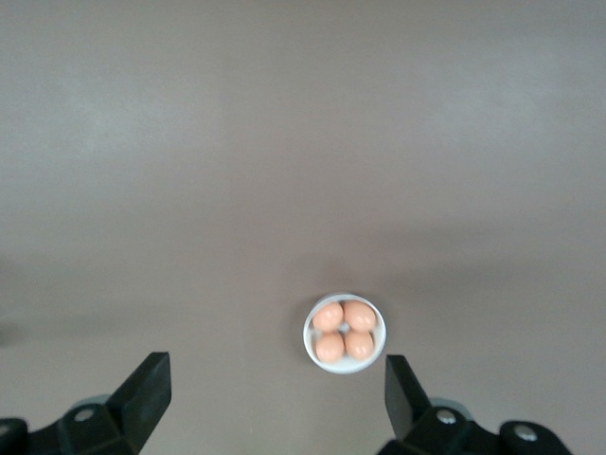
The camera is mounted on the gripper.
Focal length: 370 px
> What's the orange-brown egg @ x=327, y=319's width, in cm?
About 4.8 cm.
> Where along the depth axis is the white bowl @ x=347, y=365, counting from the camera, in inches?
It's roughly 21.2 in from the lens.
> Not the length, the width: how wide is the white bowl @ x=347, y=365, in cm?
Roughly 11.9 cm.
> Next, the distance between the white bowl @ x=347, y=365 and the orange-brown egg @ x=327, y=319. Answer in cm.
Straight line: 8.1 cm.
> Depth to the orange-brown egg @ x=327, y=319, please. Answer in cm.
That's 51.8 cm.
